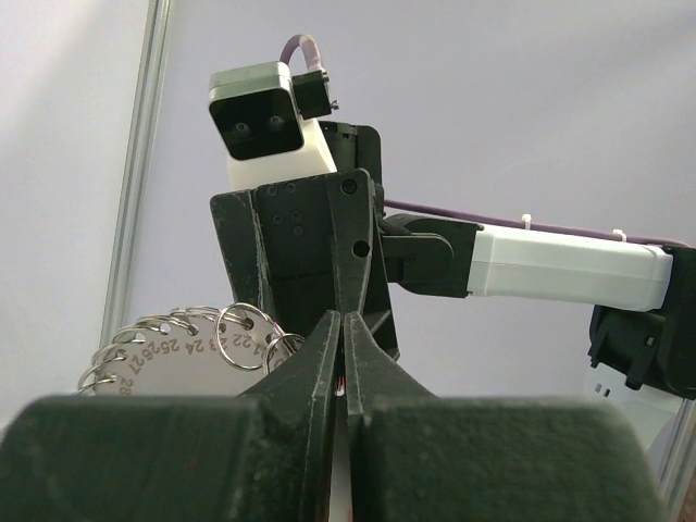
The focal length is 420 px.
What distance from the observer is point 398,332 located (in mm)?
755

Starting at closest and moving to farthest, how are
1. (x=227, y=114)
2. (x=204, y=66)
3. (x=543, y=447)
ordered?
(x=543, y=447) → (x=227, y=114) → (x=204, y=66)

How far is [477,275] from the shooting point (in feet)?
1.047

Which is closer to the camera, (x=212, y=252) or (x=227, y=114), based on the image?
(x=227, y=114)

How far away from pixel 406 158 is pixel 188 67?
1.459ft

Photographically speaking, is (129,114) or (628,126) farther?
(129,114)

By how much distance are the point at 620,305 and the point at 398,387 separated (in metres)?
0.350

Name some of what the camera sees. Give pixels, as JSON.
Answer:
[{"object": "numbered fob", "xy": [163, 364]}]

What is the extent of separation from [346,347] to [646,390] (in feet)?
1.206

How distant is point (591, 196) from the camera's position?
0.674 meters

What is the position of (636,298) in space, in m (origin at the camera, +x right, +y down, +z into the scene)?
(0.242, 0.027, 0.354)

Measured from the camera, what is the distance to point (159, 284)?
2.752 ft

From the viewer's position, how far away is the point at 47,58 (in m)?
0.614

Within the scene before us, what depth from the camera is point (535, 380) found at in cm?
71.7

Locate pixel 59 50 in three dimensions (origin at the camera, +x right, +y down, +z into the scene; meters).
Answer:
(-0.439, -0.326, 0.630)

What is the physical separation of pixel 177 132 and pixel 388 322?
0.735 m

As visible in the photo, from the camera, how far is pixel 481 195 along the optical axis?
0.703 meters

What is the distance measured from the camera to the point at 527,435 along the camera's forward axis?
1.28 inches
